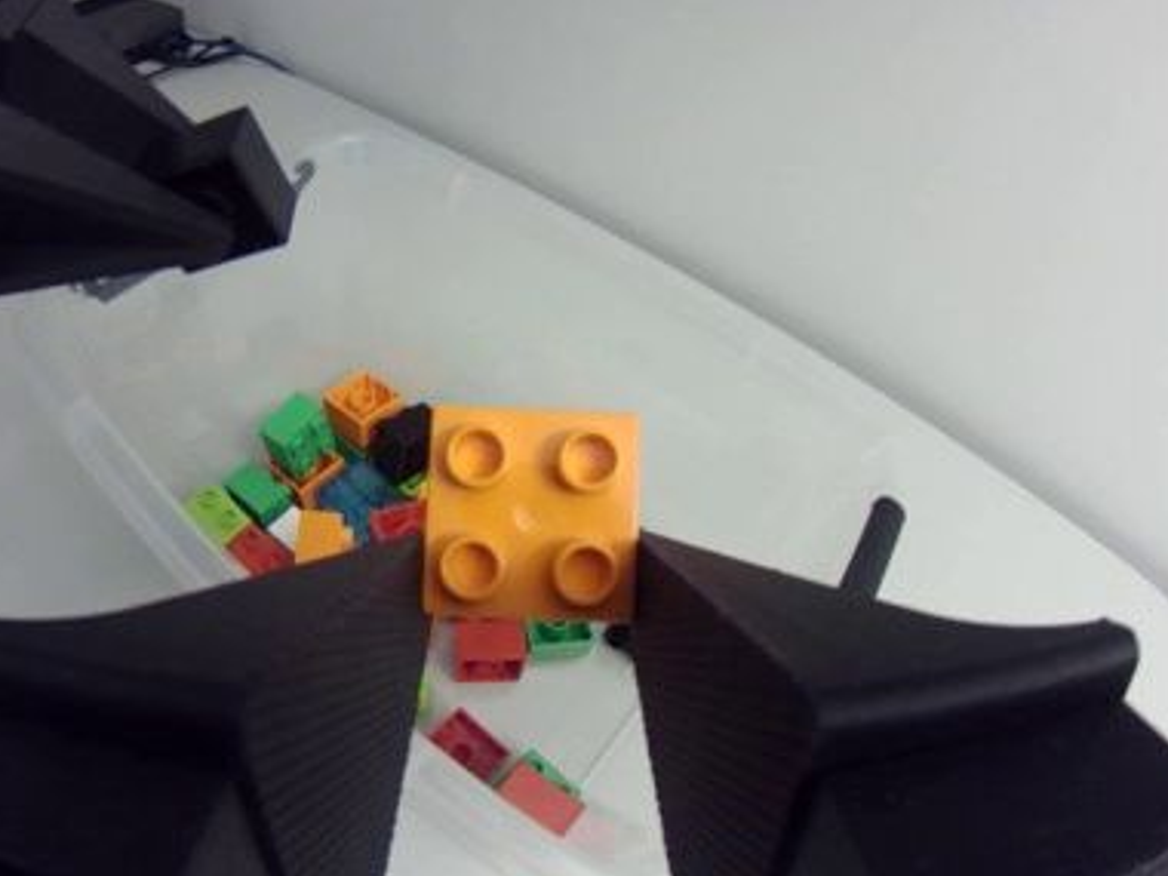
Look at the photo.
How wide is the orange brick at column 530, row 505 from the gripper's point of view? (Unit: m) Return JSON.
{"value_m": 0.029}
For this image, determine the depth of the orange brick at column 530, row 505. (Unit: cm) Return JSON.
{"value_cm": 9.3}
